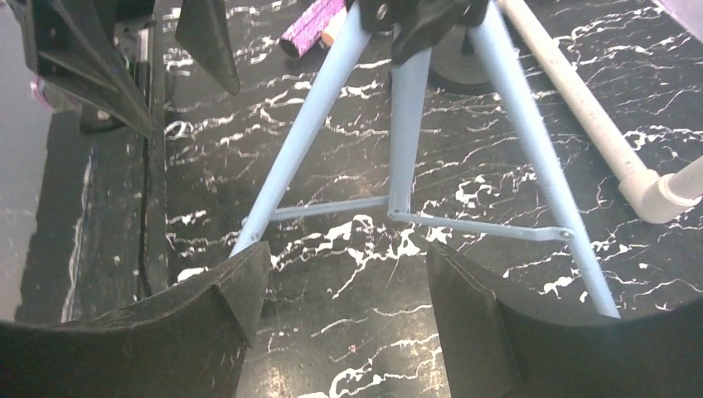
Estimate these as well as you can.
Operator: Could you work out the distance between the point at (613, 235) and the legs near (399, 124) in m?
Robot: 0.271 m.
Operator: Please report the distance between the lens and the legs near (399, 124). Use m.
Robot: 0.223 m.
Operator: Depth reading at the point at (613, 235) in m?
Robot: 0.348 m.
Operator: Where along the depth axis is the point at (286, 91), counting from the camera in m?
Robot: 0.473 m.
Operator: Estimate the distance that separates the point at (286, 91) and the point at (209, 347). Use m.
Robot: 0.430 m.
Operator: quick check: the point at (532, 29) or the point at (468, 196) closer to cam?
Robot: The point at (468, 196).
